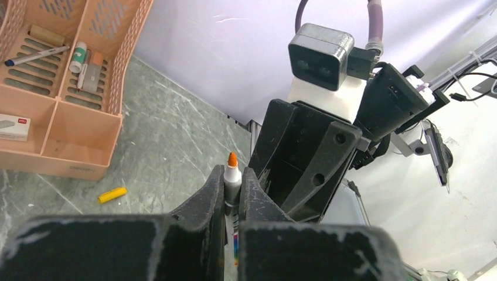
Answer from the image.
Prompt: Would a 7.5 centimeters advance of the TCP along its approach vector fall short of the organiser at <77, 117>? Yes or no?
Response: yes

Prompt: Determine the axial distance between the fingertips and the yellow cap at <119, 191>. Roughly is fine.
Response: The yellow cap at <119, 191>: 0.11 meters.

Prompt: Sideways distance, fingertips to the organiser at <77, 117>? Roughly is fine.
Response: Something like 0.24 meters to the left.

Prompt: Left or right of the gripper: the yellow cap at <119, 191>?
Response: Left, I think.

